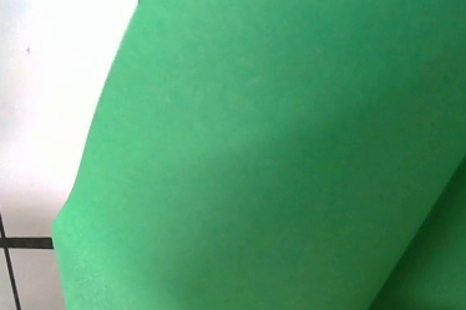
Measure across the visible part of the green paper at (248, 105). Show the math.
Physical size ~ 4.9 cm
Endpoints: (128, 30), (425, 215)
Apparent size = sqrt((425 - 128)**2 + (215 - 30)**2) = 350 px
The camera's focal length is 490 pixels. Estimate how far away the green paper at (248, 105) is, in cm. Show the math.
Depth = focal length * physical size / apparent size = 490 * 4.9 / 350 = 6.9 cm
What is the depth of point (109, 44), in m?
0.118
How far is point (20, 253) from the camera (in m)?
0.172
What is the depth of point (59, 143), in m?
0.141
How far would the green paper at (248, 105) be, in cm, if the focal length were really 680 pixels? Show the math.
Depth = focal length * physical size / apparent size = 680 * 4.9 / 350 = 9.5 cm
